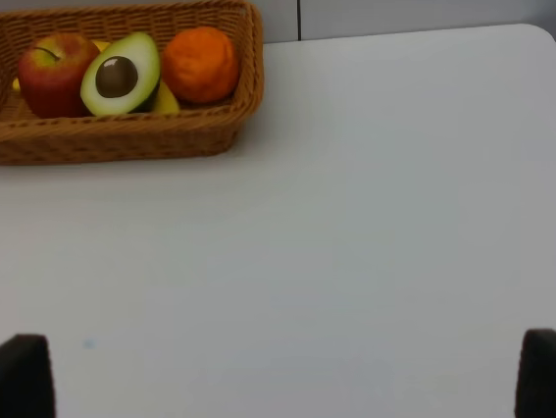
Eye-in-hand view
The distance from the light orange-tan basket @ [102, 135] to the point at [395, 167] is 26 centimetres.
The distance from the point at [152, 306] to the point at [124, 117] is 16 centimetres.
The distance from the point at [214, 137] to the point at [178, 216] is 8 centimetres.
